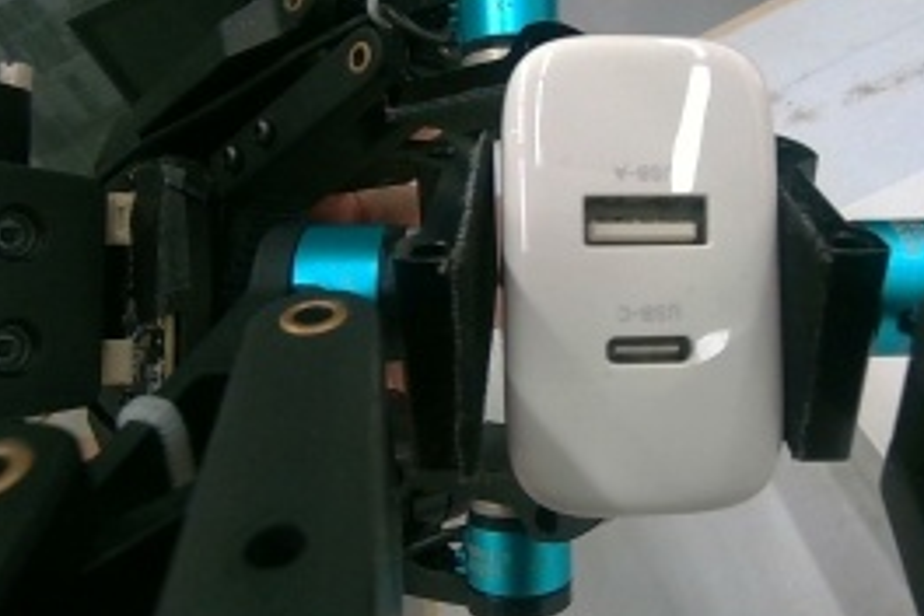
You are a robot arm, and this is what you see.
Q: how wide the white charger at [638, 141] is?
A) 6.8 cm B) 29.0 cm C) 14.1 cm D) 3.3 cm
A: D)
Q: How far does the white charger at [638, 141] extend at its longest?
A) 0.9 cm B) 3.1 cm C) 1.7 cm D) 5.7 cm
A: D)
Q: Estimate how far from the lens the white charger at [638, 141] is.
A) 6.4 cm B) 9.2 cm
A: B)
